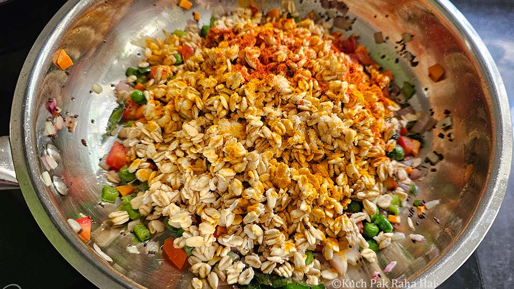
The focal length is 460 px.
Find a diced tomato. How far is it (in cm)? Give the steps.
Pixel: (174, 254)
Edge pixels: (164, 241), (183, 266)
Size in pixels = sqrt((183 - 164)^2 + (266 - 241)^2) = 31 px
Physical size ≈ 1.6 cm
Depth = focal length * physical size / size in pixels = 460 * 1.6 / 31 = 23.7 cm
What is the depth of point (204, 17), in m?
0.290
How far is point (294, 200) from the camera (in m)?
0.234
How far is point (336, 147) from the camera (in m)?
0.242
